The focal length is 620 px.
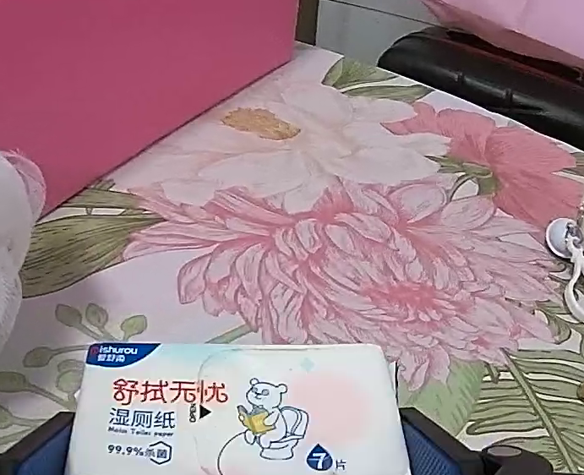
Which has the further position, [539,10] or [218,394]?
[539,10]

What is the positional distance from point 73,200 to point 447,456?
22.9 cm

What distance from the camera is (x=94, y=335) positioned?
0.735ft

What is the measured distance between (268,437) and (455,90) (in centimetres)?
78.8

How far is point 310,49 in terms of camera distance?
0.46m

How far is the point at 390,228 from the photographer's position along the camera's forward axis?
295 millimetres

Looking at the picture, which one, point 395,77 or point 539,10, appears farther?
point 539,10

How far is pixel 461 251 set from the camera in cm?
28.6

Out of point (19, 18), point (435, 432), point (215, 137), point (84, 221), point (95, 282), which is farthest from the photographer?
point (215, 137)

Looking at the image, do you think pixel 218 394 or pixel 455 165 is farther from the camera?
pixel 455 165

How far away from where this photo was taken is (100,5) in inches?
10.00

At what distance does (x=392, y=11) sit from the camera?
3.425 ft

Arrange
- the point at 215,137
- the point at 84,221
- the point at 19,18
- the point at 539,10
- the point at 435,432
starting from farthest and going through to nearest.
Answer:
the point at 539,10, the point at 215,137, the point at 84,221, the point at 19,18, the point at 435,432

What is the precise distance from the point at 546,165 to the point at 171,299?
0.24 metres

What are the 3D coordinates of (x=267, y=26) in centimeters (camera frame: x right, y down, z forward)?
(-1.4, -13.7, 39.3)

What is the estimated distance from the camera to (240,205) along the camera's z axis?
29.7cm

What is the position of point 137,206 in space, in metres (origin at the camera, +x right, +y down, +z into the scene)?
(-0.072, -0.015, 0.290)

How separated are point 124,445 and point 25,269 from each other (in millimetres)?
152

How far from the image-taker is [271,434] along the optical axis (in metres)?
0.13

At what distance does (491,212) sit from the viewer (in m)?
0.32

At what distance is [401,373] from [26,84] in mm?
186

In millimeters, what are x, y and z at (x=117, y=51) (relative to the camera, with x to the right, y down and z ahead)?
(-80, -87, 277)

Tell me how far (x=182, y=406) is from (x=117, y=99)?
0.20 meters
